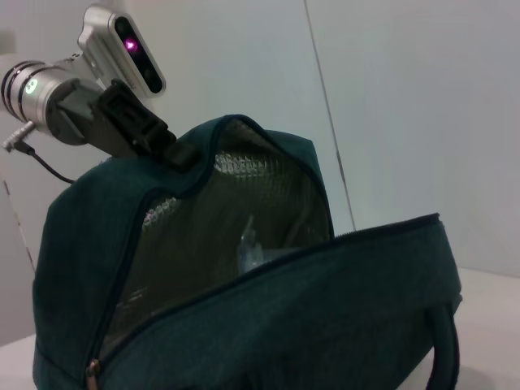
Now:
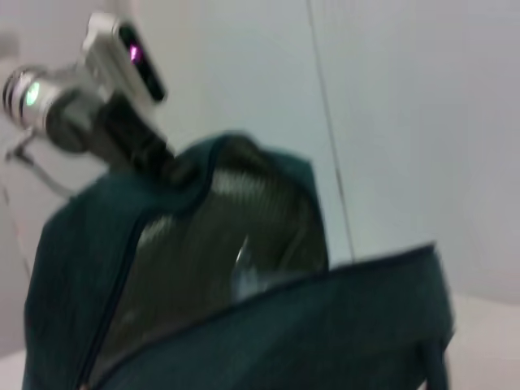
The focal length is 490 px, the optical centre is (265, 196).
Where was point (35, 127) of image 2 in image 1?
[35, 120]
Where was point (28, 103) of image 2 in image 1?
[27, 97]
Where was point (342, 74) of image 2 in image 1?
[339, 60]
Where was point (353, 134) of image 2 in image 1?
[351, 120]
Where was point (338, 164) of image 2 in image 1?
[336, 150]
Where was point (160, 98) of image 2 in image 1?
[158, 90]
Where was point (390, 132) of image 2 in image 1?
[387, 117]
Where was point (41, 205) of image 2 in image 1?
[42, 196]
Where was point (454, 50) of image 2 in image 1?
[450, 35]
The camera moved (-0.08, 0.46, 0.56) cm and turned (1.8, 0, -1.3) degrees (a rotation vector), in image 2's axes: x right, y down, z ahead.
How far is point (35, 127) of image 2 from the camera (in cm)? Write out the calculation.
Same point in image 1: (35, 120)
Lens distortion: small
Corrected for the turn = (35, 120) rotated by (-1.8, 0, 1.3) degrees = (38, 131)
Disparity in y = 131 - 127 = 4 px, too small to triangulate
Depth by eye ≈ 40.9 cm
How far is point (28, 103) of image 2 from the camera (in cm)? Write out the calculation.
Same point in image 1: (27, 97)
Lens distortion: small
Corrected for the turn = (27, 97) rotated by (-1.8, 0, 1.3) degrees = (31, 108)
Disparity in y = 108 - 103 = 5 px, too small to triangulate
Depth by eye ≈ 40.8 cm
